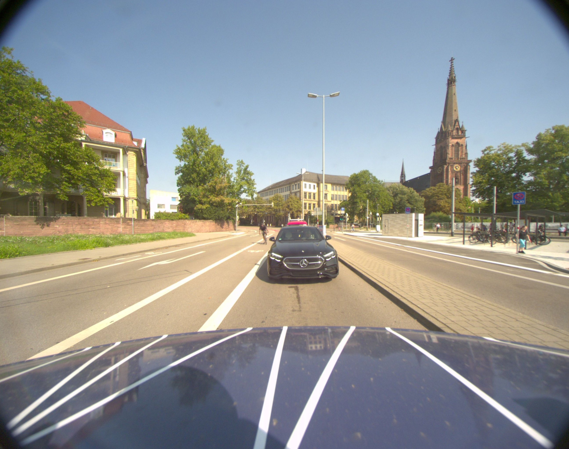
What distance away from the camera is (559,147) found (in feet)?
119

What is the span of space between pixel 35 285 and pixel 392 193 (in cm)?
8004

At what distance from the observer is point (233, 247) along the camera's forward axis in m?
14.6

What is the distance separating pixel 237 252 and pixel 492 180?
6238cm

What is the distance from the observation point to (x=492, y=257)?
9902 mm

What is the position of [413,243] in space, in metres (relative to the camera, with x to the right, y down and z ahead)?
(10.81, 1.41, 16.94)

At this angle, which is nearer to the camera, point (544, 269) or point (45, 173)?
point (544, 269)

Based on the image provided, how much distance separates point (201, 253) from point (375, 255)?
9.65 m

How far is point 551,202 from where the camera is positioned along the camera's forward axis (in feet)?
119

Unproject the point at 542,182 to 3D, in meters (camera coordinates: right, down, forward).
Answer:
(47.76, -8.18, 37.22)

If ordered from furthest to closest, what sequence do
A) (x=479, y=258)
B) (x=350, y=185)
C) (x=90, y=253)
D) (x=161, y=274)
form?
(x=350, y=185) > (x=90, y=253) > (x=479, y=258) > (x=161, y=274)

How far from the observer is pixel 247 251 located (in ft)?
40.9

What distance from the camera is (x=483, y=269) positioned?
7.44m

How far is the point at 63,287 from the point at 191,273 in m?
3.35

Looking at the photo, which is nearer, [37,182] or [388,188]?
[37,182]

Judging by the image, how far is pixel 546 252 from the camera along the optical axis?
12.5 m

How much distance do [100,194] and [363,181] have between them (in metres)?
67.9

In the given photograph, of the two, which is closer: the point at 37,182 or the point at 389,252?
the point at 389,252

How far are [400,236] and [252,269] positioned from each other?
2223 cm

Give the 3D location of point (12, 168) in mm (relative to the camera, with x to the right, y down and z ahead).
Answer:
(-24658, -5274, 18063)

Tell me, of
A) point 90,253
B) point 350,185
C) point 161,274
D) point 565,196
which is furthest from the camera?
point 350,185

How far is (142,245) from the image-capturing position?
15508mm

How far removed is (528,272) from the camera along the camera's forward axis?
7.00 metres
